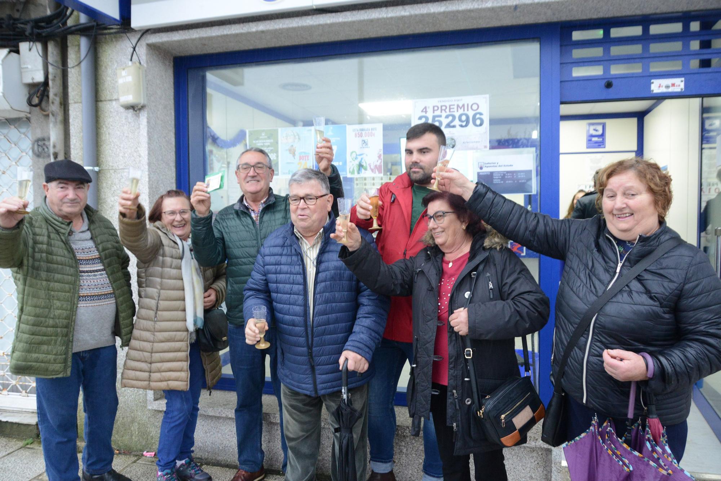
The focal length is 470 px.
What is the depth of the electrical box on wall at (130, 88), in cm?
362.1
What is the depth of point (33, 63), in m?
3.832
